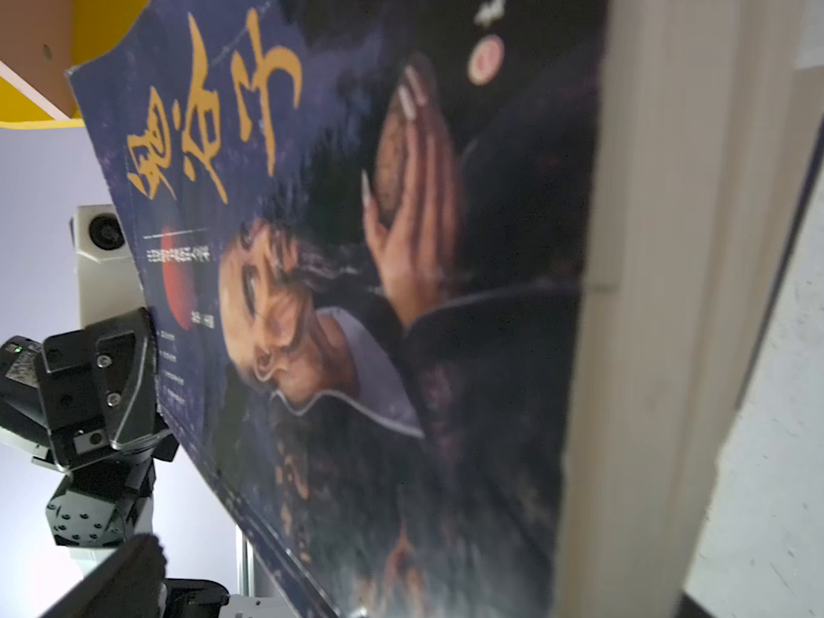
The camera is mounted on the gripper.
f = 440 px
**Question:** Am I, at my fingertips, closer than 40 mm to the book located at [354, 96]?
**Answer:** No

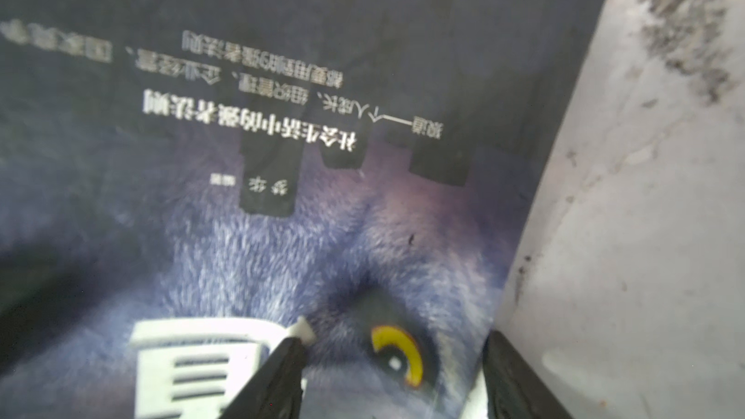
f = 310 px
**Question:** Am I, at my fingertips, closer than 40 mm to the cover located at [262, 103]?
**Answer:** No

